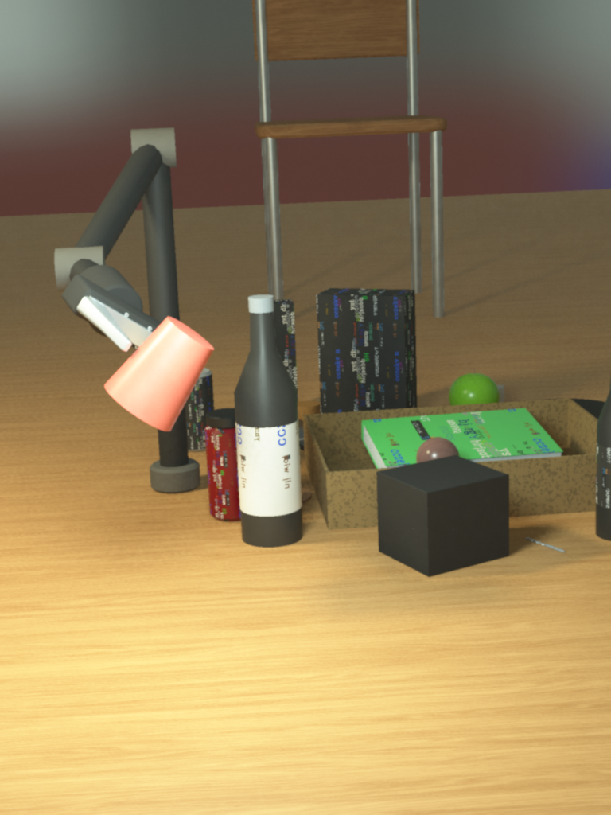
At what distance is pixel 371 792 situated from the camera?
1020 millimetres

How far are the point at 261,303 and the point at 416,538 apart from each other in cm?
32.8

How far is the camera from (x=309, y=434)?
181.9 cm

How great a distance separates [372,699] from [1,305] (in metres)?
2.568

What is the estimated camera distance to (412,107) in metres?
3.324

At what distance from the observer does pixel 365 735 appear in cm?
110.9

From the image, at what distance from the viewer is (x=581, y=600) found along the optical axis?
1.377m

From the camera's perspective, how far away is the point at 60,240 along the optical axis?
5054 mm

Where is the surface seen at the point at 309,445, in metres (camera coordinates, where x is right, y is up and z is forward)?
(0.006, -0.053, 1.817)

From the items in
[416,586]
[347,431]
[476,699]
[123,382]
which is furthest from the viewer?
[347,431]

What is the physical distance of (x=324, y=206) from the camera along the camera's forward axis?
6.047 m

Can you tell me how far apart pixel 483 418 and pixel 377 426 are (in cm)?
15.4

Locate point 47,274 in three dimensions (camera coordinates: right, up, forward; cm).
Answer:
(-81.7, 42.2, 410.8)

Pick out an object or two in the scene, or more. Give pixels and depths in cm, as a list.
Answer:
- cup [161,374]: 133.1 cm

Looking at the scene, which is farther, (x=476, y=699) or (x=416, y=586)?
(x=416, y=586)

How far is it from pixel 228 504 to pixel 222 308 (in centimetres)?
170.7

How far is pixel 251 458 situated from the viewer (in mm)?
1553

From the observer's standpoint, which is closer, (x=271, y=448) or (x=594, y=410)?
(x=271, y=448)
